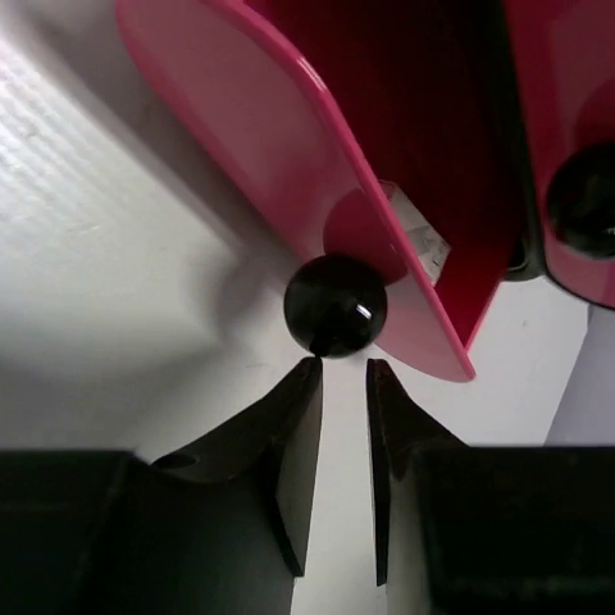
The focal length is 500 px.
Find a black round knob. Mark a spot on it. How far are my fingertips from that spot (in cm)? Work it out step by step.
Where the fingertips would meet: pixel (343, 369), depth ≈ 14.9 cm
Black round knob: pixel (609, 195), depth ≈ 12.6 cm
Ahead = object depth - fingertip depth = 12.6 - 14.9 = -2.3 cm
Right of the fingertips ≈ 6.7 cm
Down from the fingertips ≈ -4.6 cm
Straight-line distance = sqrt(ahead^2 + right^2 + down^2) = sqrt((-2.3)^2 + 6.7^2 + (-4.6)^2) = 8.4 cm
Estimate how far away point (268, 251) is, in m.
0.17
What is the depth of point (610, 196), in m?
0.12
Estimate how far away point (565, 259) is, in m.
0.19
